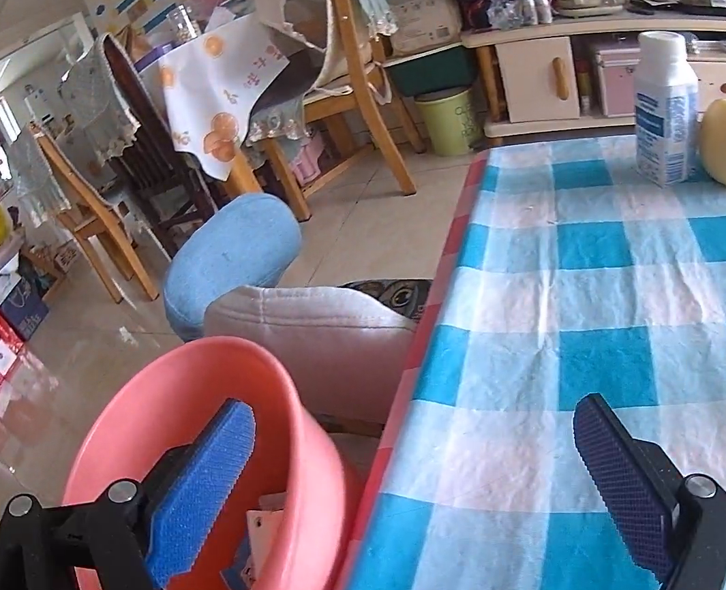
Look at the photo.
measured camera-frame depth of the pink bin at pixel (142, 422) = 0.279 m
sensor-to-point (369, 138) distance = 1.830 m
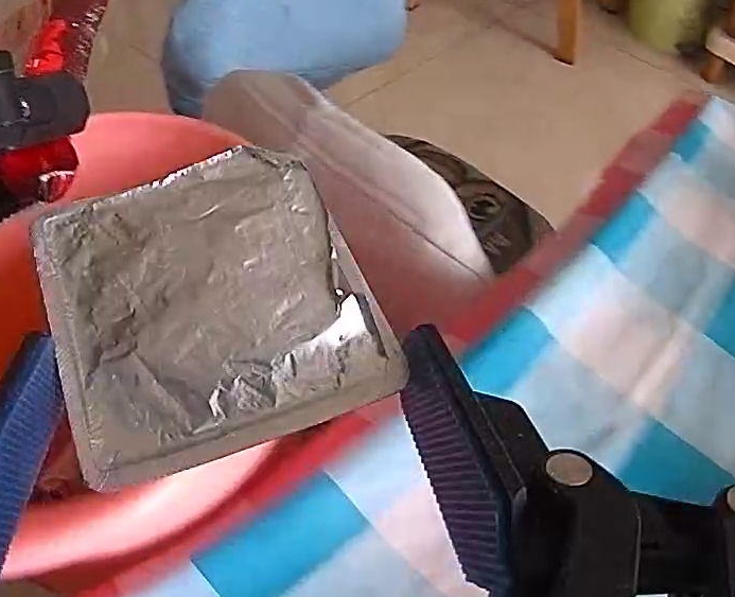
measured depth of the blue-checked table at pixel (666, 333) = 0.286 m
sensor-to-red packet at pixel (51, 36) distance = 0.167 m
